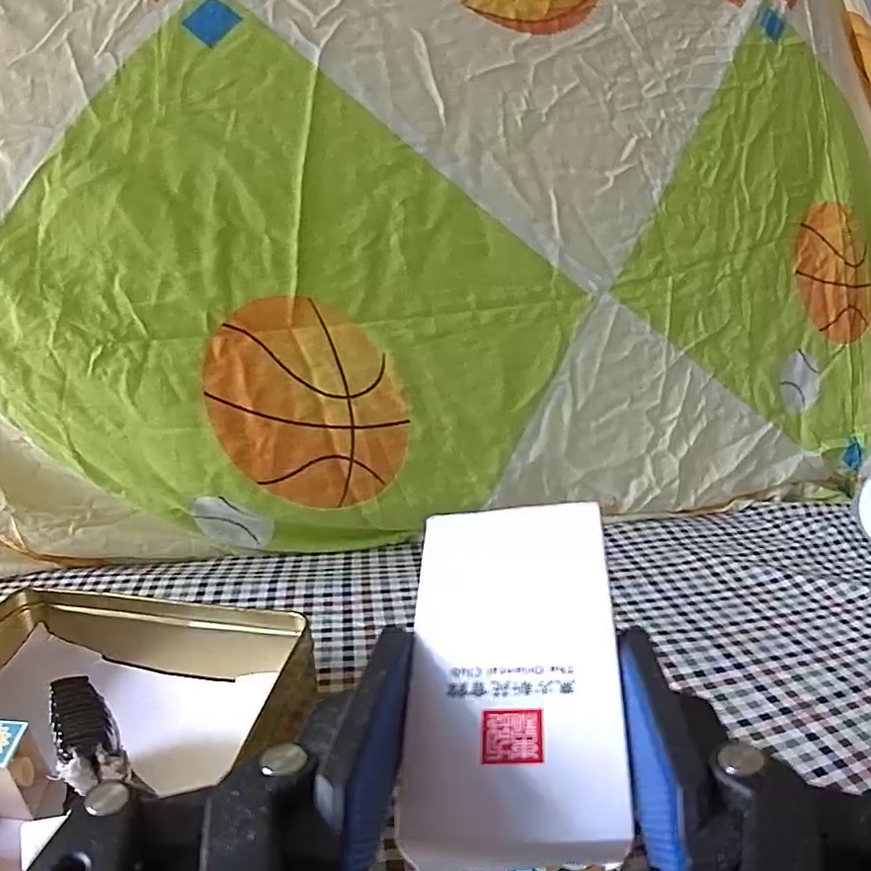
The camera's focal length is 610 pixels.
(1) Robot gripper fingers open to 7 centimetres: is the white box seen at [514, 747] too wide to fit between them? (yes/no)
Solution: No.
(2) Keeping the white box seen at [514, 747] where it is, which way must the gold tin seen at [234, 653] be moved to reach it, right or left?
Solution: Right.
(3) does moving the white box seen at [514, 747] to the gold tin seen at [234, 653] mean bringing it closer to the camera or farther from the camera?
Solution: Farther.
